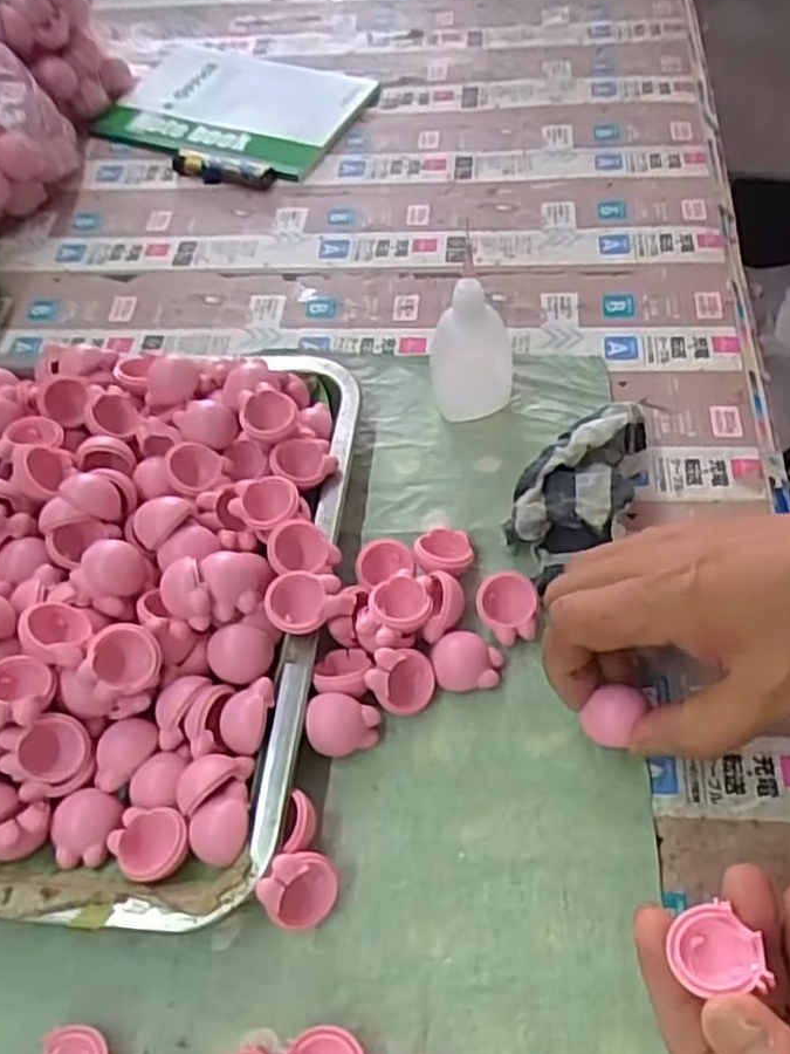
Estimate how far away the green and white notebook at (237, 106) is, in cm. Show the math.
Endpoints: (95, 132), (379, 88)
True size: about 23.4 cm
Size in pixels = sqrt((379 - 95)^2 + (132 - 88)^2) = 287 px
Focal length: about 790 px
Depth = focal length * true size / size in pixels = 790 * 23.4 / 287 = 64.4 cm
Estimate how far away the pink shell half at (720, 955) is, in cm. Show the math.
Endpoints: (665, 949), (764, 949)
True size: about 3.2 cm
Size in pixels = 764 - 665 = 99 px
Depth = focal length * true size / size in pixels = 790 * 3.2 / 99 = 25.5 cm
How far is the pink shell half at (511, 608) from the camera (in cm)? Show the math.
Endpoints: (507, 571), (507, 647)
True size: about 3.6 cm
Size in pixels = 647 - 571 = 76 px
Depth = focal length * true size / size in pixels = 790 * 3.6 / 76 = 37.4 cm
